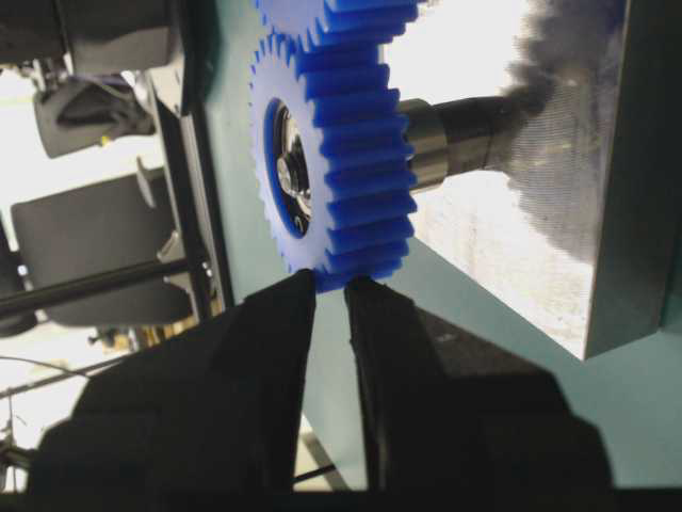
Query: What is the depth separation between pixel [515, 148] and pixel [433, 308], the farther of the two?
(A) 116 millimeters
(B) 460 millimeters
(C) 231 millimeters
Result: A
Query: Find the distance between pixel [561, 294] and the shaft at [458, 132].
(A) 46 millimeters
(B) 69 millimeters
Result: A
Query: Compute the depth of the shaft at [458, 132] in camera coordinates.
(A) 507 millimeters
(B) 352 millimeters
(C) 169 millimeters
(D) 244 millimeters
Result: C
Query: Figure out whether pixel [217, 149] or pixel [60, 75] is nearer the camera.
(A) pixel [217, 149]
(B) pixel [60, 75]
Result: A
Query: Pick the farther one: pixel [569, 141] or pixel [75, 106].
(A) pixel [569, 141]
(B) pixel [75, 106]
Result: B
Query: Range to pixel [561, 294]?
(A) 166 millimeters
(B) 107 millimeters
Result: A
